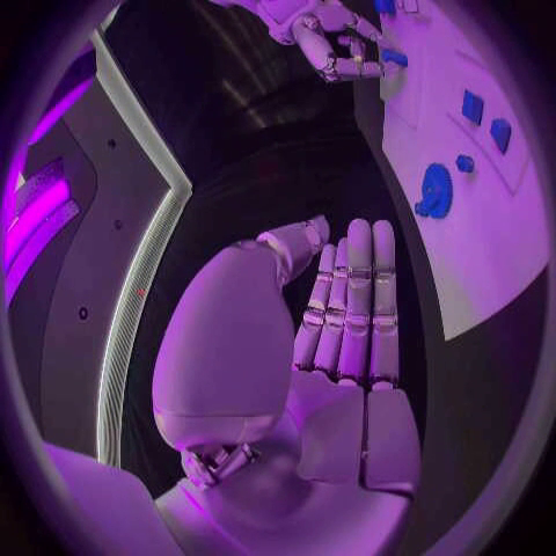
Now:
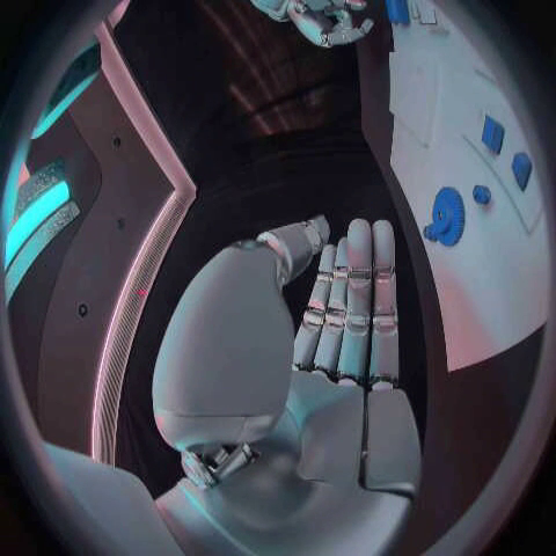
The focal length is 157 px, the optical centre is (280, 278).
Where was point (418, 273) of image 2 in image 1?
[413, 251]
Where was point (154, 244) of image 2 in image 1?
[152, 244]
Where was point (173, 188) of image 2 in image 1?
[169, 186]
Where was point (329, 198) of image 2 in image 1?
[325, 188]
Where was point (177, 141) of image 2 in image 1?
[172, 140]
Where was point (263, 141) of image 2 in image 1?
[257, 136]
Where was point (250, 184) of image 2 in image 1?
[246, 178]
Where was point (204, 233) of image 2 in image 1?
[201, 229]
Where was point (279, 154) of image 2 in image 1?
[274, 147]
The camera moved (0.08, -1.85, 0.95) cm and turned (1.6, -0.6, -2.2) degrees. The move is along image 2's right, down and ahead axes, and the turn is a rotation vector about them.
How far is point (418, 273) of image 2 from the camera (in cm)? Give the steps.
Same point in image 1: (413, 251)
Lens distortion: too large to triangulate
Estimated depth ≈ 22.7 cm
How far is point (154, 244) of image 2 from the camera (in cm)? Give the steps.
Same point in image 1: (152, 244)
Lens distortion: too large to triangulate
Estimated depth ≈ 109.3 cm
